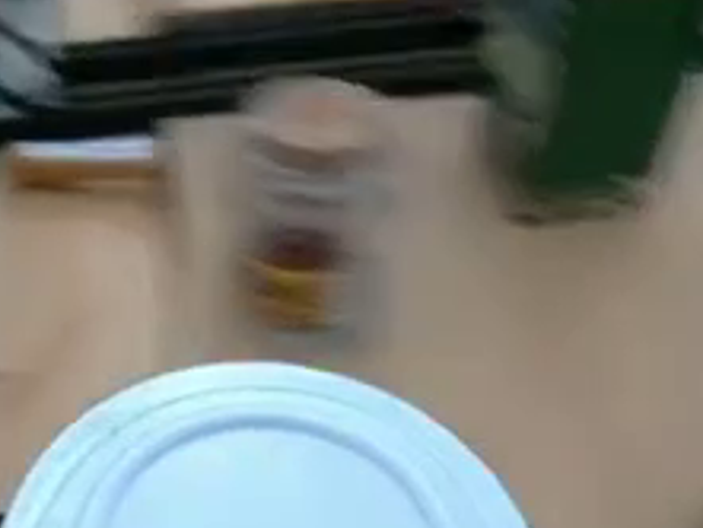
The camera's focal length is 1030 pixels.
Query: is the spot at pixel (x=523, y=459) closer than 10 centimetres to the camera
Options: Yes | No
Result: No
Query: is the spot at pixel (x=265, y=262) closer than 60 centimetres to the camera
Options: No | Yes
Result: Yes
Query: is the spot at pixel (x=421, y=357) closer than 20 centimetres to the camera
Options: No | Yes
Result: No
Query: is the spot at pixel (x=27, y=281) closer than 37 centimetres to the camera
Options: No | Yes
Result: No
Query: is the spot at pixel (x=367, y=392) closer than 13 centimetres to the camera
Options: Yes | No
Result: Yes
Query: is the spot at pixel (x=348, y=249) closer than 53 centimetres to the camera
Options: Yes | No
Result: Yes
